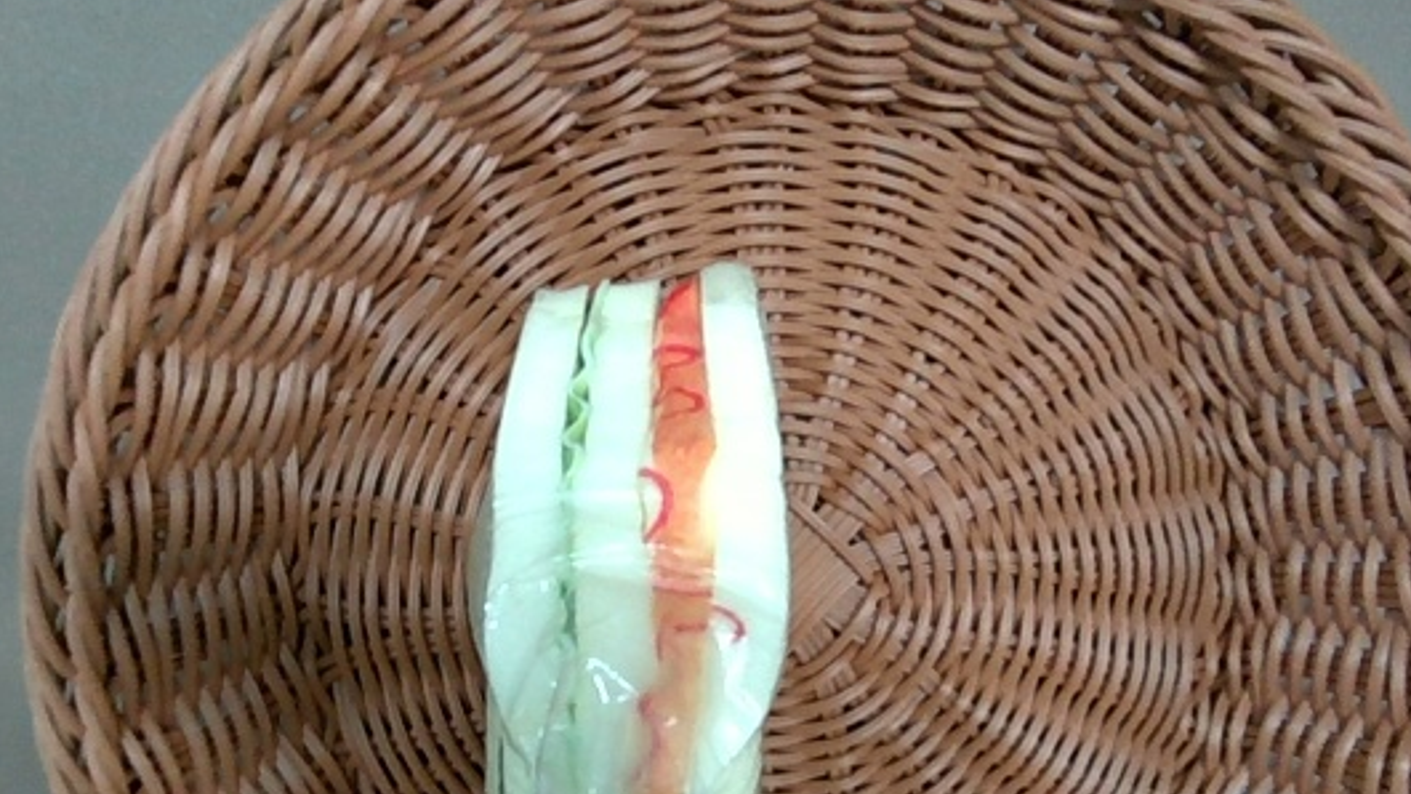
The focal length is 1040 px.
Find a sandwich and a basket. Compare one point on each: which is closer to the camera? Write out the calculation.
Sandwich: at (642, 563), depth ~ 15.3 cm
Basket: at (1119, 408), depth ~ 23.8 cm
Depths: 15.3 < 23.8
Answer: sandwich
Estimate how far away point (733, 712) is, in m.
0.15
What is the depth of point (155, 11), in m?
0.23
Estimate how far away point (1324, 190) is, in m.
0.20
